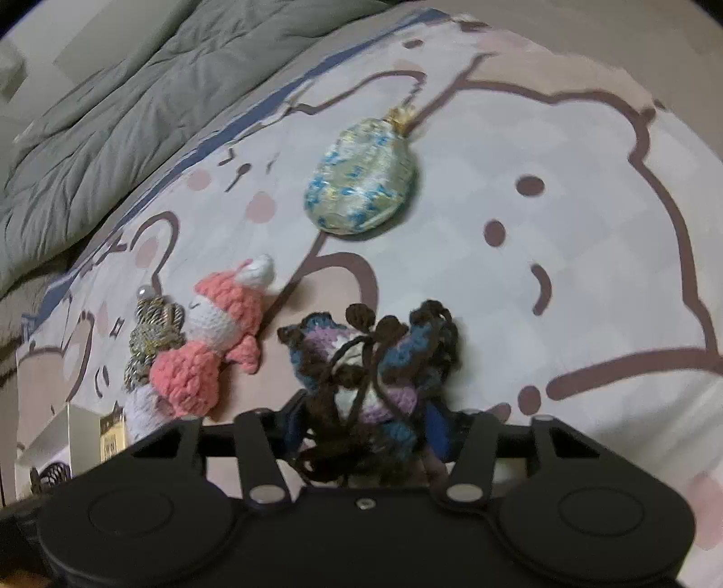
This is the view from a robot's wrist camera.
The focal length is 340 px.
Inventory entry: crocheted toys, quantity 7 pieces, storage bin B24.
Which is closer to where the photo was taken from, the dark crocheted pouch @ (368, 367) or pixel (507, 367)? The dark crocheted pouch @ (368, 367)
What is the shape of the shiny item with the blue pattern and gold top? A rounded oval
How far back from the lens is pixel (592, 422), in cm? 12.9 centimeters
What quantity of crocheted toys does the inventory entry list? 7 pieces
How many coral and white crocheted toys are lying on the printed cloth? There is one coral and white crocheted toy.
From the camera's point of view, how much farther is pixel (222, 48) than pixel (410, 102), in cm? 14.2 centimeters
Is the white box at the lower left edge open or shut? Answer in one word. Open
